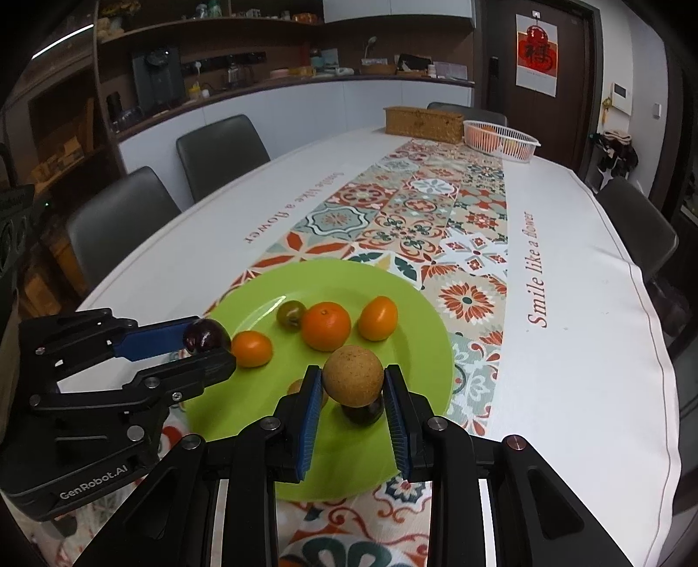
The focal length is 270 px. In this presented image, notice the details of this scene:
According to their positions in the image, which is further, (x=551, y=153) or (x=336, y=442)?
(x=551, y=153)

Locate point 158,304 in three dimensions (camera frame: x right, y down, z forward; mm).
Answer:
(-247, 5, 277)

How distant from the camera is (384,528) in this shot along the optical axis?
0.12 m

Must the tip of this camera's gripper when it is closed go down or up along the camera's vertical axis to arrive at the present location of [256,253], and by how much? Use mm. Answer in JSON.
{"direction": "up", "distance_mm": 98}

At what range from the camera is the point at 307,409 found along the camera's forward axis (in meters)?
0.09

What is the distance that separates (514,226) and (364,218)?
9.26 inches

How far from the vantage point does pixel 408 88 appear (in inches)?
52.33

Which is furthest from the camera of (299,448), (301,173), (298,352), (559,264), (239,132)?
(239,132)

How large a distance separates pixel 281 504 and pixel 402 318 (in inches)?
6.86

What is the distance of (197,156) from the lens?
776mm

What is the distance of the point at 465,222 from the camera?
0.36 meters

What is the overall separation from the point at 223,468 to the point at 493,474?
0.08m

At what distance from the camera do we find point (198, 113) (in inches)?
29.29

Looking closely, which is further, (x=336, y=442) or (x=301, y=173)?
(x=301, y=173)

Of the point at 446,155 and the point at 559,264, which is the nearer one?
the point at 559,264

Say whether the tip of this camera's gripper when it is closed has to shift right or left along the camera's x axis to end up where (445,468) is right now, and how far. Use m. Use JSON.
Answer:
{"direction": "right", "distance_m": 0.023}

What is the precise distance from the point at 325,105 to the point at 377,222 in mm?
1534

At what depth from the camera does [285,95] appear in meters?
1.08

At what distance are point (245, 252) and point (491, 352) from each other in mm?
311

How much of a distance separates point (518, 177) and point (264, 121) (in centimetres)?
114.8

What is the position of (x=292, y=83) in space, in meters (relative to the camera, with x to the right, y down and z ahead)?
(-0.333, -1.181, 1.085)

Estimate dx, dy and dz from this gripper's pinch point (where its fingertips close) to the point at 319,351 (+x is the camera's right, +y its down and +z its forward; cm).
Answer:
(-2.8, 0.6, 8.7)

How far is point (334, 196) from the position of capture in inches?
17.09

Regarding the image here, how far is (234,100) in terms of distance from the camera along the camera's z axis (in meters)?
0.86

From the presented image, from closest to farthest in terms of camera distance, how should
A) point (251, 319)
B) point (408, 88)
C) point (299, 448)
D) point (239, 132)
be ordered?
point (299, 448)
point (251, 319)
point (239, 132)
point (408, 88)

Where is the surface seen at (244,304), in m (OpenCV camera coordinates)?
(-0.104, 0.004, 0.244)

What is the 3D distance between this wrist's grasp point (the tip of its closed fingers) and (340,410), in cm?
6.7
